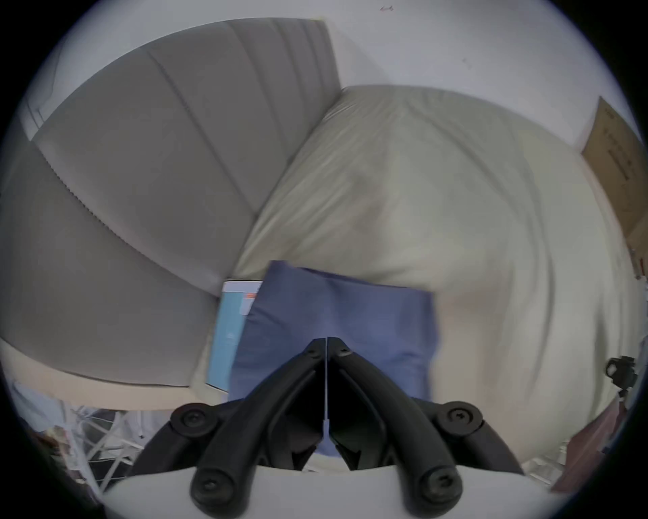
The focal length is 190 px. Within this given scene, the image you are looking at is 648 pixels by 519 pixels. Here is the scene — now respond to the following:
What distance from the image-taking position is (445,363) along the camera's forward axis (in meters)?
0.180

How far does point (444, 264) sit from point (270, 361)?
260 millimetres

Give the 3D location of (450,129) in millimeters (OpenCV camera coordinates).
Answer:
(354, -368, 381)

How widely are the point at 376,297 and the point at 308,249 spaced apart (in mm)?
122

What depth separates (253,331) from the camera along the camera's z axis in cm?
22.4

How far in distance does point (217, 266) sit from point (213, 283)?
0.028 meters

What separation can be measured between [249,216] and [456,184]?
395 mm

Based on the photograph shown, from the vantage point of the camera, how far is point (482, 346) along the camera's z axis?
0.575 ft

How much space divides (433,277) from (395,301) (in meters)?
0.068

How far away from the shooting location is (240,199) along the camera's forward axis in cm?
29.9

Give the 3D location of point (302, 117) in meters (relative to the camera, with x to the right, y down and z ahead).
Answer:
(-0.057, -0.377, 0.416)

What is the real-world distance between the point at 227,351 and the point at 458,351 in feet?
0.996

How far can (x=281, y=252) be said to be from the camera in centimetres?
29.1

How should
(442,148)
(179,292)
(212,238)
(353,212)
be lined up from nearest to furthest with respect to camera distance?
(179,292) → (212,238) → (353,212) → (442,148)

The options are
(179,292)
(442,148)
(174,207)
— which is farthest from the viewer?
(442,148)

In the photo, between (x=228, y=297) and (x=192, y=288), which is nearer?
(x=192, y=288)

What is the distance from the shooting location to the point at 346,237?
0.925 ft

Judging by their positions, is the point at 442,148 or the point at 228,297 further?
the point at 442,148

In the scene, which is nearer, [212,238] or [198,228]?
[198,228]

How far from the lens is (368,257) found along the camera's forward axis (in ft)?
0.856

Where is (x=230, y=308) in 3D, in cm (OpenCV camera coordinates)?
(-13.8, 7.0, 25.5)

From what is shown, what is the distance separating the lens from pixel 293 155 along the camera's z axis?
417mm

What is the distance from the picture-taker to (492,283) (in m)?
0.206
